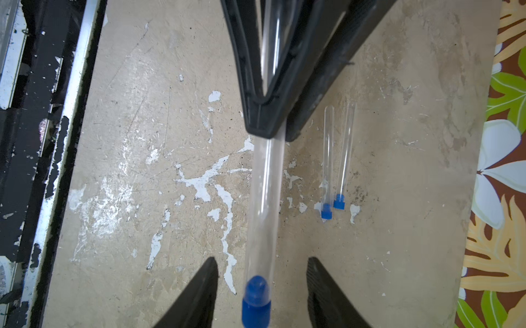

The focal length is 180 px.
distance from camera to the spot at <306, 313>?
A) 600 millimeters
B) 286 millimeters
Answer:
B) 286 millimeters
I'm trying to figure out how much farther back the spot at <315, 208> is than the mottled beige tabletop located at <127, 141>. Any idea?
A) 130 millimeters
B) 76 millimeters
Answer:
B) 76 millimeters
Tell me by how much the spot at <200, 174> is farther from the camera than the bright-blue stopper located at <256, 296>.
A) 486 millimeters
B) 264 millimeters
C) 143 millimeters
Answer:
C) 143 millimeters
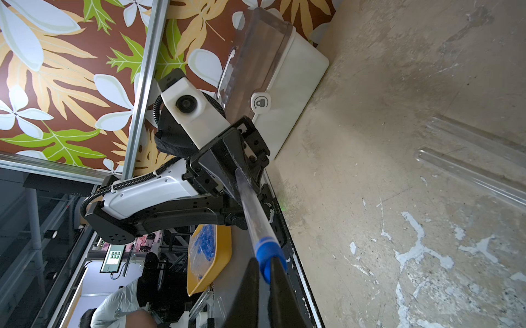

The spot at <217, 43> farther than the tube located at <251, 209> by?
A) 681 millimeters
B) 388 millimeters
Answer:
B) 388 millimeters
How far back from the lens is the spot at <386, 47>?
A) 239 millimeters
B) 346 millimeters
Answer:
B) 346 millimeters
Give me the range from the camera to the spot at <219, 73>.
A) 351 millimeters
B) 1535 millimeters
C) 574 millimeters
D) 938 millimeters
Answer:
C) 574 millimeters
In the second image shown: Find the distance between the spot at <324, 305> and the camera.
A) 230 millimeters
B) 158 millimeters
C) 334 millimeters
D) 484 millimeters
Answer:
C) 334 millimeters
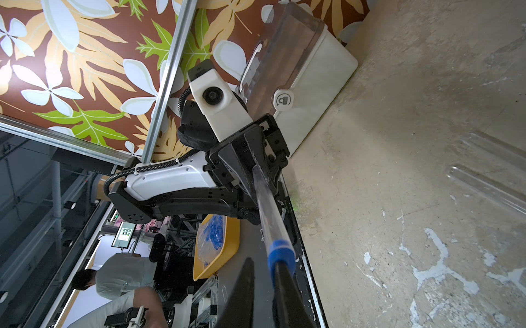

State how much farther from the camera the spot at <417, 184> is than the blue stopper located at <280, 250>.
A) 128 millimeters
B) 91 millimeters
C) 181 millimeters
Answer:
C) 181 millimeters
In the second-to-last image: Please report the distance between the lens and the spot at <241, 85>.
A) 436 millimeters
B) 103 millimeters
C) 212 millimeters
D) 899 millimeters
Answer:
A) 436 millimeters
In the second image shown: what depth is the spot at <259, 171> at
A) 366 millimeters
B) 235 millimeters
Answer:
B) 235 millimeters
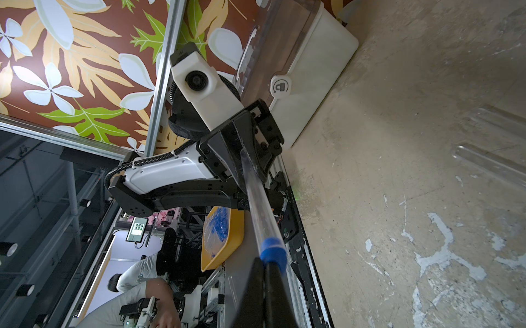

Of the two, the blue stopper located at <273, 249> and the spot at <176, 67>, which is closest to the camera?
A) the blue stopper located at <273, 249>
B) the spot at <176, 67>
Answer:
A) the blue stopper located at <273, 249>
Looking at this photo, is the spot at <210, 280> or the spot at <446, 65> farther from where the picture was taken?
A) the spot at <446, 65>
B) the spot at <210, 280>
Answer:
B) the spot at <210, 280>
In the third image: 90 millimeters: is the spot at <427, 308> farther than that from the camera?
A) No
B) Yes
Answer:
B) Yes
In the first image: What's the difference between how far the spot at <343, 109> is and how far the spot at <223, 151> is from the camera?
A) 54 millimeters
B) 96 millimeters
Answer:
A) 54 millimeters
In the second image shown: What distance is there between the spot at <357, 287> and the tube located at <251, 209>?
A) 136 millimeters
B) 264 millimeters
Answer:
B) 264 millimeters
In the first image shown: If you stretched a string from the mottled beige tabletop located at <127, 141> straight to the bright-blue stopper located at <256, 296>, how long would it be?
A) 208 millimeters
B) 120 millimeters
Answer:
A) 208 millimeters
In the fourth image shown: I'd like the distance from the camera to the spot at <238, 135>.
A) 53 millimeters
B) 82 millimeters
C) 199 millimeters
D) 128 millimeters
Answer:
C) 199 millimeters
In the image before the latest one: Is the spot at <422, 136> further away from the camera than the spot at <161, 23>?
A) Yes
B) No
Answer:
B) No
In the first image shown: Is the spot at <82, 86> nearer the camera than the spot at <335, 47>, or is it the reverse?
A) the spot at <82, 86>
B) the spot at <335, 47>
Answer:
B) the spot at <335, 47>
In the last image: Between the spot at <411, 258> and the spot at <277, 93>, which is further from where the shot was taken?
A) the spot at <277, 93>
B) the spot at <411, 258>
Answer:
A) the spot at <277, 93>
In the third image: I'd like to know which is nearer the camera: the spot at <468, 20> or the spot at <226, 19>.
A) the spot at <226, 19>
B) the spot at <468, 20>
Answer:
B) the spot at <468, 20>
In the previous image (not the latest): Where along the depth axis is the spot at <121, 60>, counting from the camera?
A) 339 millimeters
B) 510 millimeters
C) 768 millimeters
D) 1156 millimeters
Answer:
B) 510 millimeters
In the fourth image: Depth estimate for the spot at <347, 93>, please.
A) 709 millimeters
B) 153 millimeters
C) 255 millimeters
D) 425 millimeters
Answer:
D) 425 millimeters
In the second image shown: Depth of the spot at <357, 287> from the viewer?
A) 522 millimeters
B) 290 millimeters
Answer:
B) 290 millimeters
